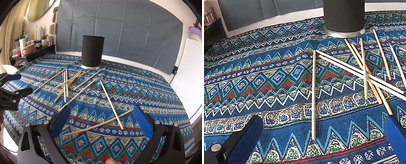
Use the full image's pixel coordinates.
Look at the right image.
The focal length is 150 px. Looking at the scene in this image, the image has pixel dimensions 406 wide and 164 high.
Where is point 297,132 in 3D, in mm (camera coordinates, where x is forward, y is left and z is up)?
(180, 11, -64)

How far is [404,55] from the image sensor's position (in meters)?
0.25

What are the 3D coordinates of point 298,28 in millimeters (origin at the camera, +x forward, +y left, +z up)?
(426, 22, 158)

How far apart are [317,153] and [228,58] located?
339 mm

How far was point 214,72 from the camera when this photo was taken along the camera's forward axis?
0.33m

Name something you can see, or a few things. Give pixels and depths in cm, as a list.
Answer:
- chopsticks (365,74): 21.8 cm
- black holder (342,1): 29.0 cm
- patterned tabletop (225,100): 24.7 cm

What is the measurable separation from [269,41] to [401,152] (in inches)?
15.36

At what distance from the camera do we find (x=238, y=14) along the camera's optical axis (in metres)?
0.53

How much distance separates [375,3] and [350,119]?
0.59 m

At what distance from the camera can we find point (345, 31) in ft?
1.11

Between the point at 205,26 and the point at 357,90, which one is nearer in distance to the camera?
the point at 357,90

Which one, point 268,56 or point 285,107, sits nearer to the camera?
point 285,107

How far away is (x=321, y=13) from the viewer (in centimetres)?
55.6

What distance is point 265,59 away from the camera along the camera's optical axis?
0.33 m

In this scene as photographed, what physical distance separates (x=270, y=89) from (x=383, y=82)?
0.18 metres

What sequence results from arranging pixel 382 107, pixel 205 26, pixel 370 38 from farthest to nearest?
pixel 205 26 > pixel 370 38 > pixel 382 107

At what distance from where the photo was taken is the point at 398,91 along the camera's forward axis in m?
0.19

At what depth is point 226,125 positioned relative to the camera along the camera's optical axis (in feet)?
0.68
